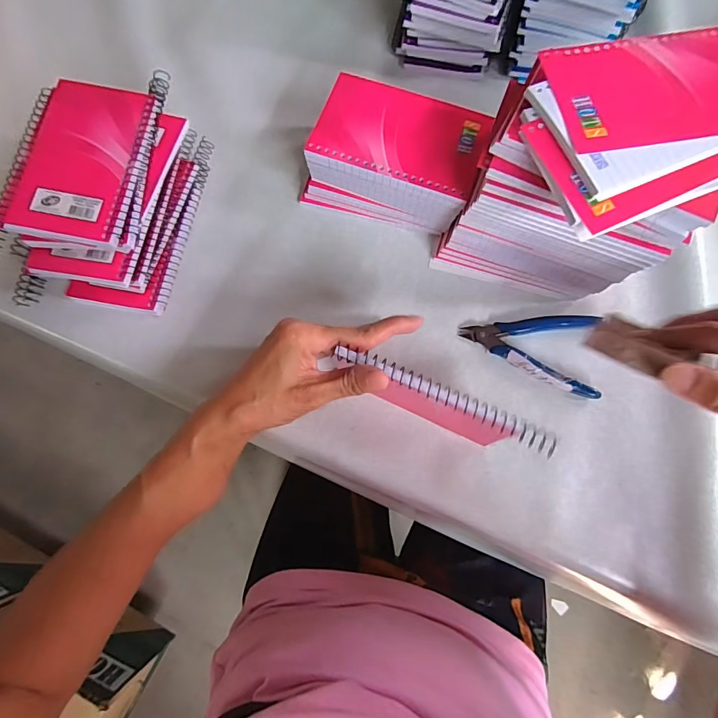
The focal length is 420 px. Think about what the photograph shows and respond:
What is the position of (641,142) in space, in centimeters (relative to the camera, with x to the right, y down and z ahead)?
(16.2, -12.4, 24.1)

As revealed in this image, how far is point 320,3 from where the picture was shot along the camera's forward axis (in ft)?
1.520

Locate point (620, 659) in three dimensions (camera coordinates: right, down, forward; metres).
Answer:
(0.652, 0.747, 1.049)

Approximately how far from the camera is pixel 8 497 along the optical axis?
118.2 centimetres

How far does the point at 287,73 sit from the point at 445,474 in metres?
0.430

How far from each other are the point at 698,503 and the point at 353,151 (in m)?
0.378

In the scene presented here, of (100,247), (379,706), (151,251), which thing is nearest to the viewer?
(379,706)

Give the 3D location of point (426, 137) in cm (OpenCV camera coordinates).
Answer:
(5.3, -17.3, 32.9)

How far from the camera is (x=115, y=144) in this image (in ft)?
1.094

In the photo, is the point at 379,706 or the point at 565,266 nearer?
the point at 379,706

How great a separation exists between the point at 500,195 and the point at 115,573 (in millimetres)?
352

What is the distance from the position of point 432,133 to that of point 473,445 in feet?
0.811

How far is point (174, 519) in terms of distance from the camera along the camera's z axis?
28.2cm

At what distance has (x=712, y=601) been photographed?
1.007 ft

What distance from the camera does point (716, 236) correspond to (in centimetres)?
39.0

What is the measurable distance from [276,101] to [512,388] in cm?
36.8

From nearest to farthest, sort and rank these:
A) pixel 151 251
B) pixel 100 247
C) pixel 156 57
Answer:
1. pixel 100 247
2. pixel 151 251
3. pixel 156 57

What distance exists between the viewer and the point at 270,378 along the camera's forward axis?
26.6 centimetres

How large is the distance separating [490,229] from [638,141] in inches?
4.07

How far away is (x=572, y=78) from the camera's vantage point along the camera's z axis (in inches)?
10.01

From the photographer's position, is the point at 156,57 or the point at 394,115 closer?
the point at 394,115

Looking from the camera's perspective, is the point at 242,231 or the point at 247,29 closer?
the point at 242,231

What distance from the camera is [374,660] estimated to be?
0.336 meters
